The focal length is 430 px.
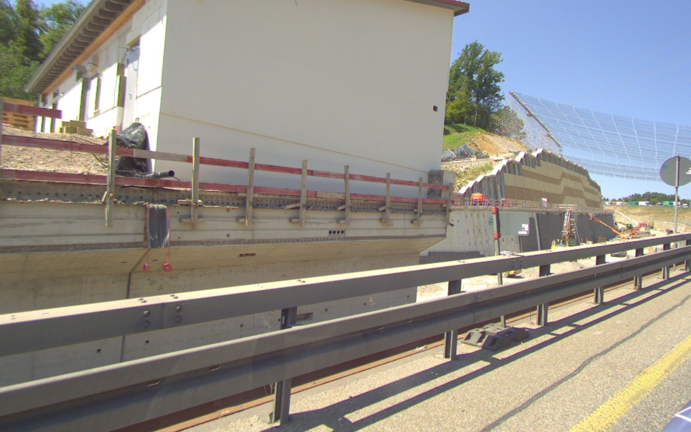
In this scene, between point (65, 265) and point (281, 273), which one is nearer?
point (65, 265)

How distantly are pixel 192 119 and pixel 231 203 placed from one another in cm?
197

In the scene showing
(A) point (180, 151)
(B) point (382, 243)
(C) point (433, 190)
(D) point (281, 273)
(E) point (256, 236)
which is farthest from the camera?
(C) point (433, 190)

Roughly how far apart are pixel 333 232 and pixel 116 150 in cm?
565

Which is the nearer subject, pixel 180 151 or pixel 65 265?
pixel 65 265

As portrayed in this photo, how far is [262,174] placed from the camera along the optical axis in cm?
1072

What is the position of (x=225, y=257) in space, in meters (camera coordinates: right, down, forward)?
(-2.86, 0.95, 10.22)

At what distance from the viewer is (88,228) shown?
7727 mm

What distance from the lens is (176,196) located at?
8.78 metres

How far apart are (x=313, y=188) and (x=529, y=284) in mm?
35722

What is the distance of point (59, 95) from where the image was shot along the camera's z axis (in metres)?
18.4

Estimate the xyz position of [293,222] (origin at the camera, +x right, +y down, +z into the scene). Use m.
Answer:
(-1.29, 0.14, 10.70)

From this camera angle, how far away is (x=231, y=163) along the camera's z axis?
371 inches

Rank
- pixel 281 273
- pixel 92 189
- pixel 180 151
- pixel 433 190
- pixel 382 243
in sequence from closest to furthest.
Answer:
pixel 92 189, pixel 180 151, pixel 281 273, pixel 382 243, pixel 433 190

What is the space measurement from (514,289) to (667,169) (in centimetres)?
2971

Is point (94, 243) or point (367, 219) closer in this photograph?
point (94, 243)

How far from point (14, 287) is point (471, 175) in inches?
2931

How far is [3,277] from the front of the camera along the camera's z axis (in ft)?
25.2

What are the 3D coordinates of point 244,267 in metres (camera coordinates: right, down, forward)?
(-2.62, 1.28, 11.09)

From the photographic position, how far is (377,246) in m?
13.4

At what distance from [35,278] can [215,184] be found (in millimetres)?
3690

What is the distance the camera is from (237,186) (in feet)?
31.3

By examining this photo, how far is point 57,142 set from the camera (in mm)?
7285
